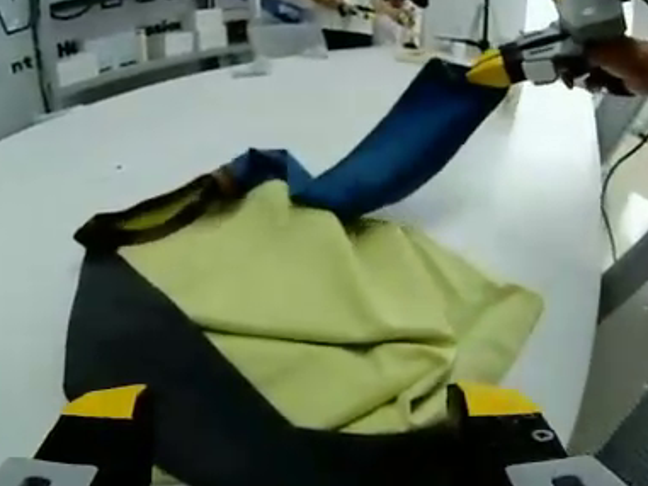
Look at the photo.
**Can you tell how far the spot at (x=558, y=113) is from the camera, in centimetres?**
82.4 cm from the camera.

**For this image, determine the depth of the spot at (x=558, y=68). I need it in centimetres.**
The depth is 25.5 cm.

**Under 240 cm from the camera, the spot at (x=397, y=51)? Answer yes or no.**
yes

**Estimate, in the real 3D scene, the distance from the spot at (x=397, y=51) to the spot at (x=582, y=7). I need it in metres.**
Best guess: 1.604 m.

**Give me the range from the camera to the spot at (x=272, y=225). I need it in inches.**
Roughly 13.3 in.

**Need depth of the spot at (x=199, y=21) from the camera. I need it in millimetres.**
About 2034 mm.

